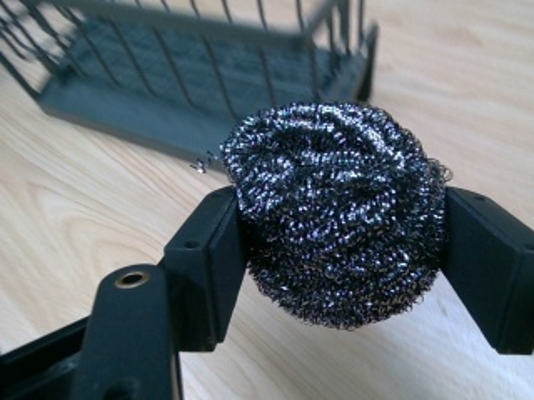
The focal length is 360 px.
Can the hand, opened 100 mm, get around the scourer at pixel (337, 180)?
yes
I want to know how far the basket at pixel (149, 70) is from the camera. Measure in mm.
Depth: 248 mm.
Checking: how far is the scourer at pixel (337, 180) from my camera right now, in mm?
About 87 mm from the camera.
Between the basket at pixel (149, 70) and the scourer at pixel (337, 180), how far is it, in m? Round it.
Approximately 0.22 m.
